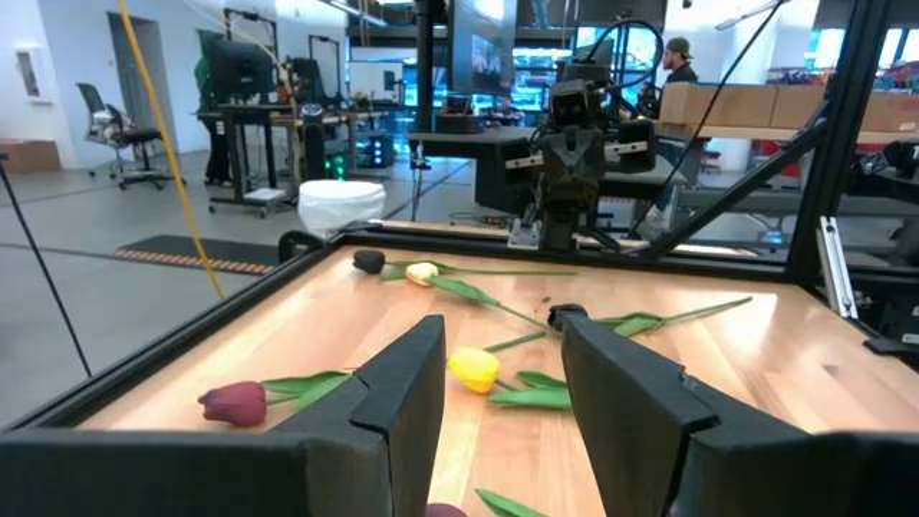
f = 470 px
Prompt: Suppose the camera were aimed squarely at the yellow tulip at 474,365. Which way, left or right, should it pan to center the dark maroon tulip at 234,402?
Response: left

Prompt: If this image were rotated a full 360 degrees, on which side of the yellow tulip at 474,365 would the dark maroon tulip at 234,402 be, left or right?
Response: left

